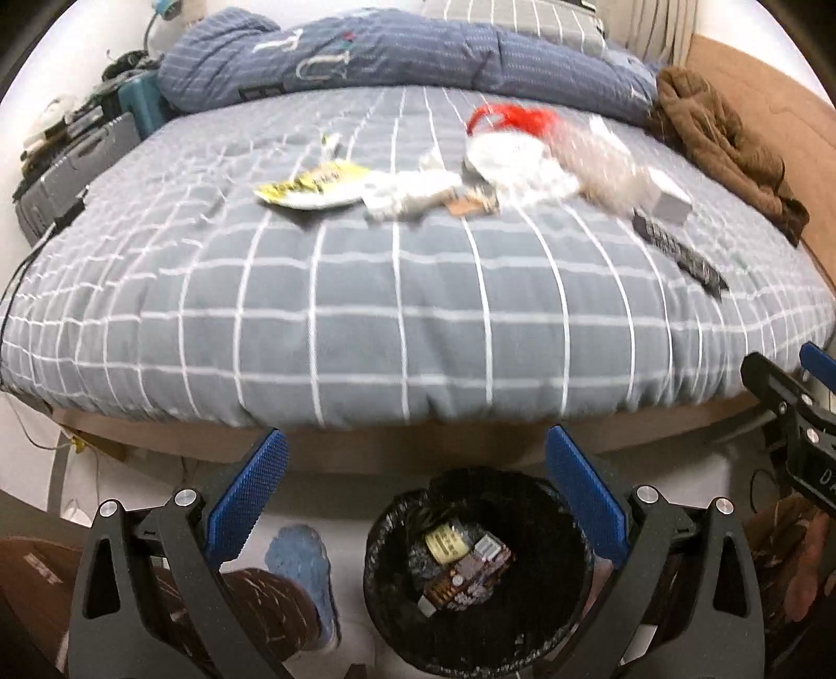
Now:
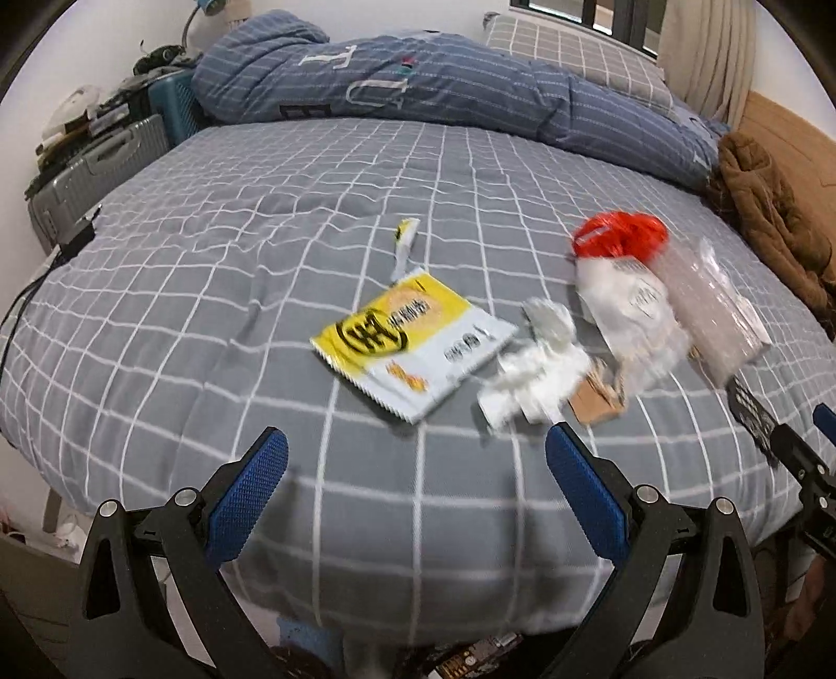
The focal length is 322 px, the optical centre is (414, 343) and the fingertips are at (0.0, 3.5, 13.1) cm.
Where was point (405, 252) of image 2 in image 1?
[329, 153]
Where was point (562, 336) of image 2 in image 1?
[432, 163]
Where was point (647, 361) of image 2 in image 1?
[528, 189]
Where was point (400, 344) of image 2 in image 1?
[316, 190]
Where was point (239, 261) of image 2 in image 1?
[209, 180]
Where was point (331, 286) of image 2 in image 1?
[273, 175]
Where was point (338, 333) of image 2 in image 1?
[272, 187]
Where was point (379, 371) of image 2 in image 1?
[296, 196]
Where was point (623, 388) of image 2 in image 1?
[498, 200]
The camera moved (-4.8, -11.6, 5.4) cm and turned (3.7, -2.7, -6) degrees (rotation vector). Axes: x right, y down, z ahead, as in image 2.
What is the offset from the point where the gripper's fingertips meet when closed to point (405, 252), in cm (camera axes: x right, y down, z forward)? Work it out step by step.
In image 1: (329, 153)
Lens distortion: too large to triangulate
Estimated depth ~ 25.3 cm
Right of the camera ~ -0.8 cm
Down from the camera ~ -7.4 cm
Offset = (right, down, depth) - fingertips = (-0.8, -7.4, 25.3) - (0.0, 3.5, 13.1) = (-0.8, -10.9, 12.2) cm
Between the fingers? no
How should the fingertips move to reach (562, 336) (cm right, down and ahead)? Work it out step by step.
In image 1: (432, 163)
Lens distortion: too large to triangulate
Estimated depth ~ 17.0 cm
Right of the camera ~ 8.4 cm
Down from the camera ~ -0.4 cm
Offset = (right, down, depth) - fingertips = (8.4, -0.4, 17.0) - (0.0, 3.5, 13.1) = (8.4, -3.9, 3.9) cm
Between the fingers? no
